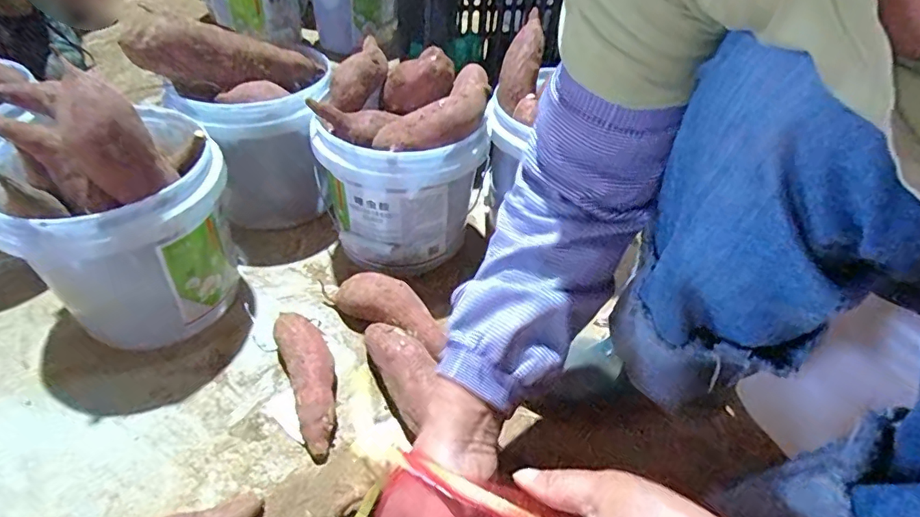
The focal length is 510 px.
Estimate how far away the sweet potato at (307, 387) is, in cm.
52.5
